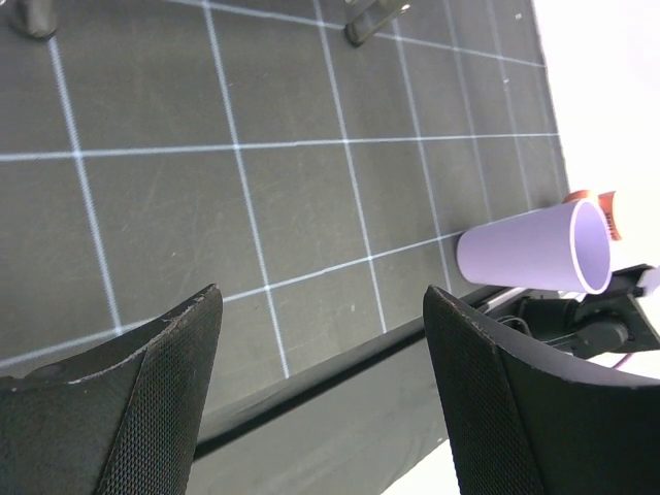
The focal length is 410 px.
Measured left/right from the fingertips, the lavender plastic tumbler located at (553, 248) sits 20.0 centimeters right.
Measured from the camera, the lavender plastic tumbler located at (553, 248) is 35.3 centimeters away.
